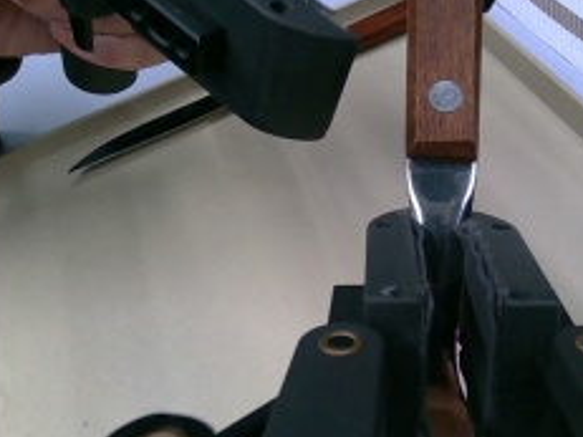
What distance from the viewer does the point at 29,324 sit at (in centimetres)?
24.5

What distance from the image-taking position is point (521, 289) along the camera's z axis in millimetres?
69

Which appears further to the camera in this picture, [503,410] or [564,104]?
[564,104]

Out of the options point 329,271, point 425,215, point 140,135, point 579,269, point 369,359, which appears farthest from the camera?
point 140,135

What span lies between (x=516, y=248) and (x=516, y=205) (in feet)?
0.442

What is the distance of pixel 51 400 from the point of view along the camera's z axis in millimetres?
220

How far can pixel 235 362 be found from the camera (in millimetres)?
204

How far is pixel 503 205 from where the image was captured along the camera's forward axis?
20.4cm

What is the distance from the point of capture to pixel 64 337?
23.5cm

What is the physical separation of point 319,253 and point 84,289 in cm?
10.1

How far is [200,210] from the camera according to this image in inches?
9.94

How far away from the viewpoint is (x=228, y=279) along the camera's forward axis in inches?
8.92

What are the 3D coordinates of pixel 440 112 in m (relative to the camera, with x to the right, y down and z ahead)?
(0.022, -0.016, 0.079)

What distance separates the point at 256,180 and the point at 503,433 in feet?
0.636

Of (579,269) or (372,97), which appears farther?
(372,97)

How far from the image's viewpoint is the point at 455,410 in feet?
0.259

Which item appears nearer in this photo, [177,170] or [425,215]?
[425,215]

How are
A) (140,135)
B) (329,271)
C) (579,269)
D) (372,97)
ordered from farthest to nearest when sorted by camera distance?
(140,135) > (372,97) > (329,271) > (579,269)

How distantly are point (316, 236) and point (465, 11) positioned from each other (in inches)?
5.94

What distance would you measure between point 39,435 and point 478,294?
0.628 ft

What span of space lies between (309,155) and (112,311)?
0.105 m

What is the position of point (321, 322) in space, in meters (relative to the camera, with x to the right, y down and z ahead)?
(0.012, 0.038, 0.201)

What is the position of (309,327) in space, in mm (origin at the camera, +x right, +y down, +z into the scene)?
(7, 40, 202)
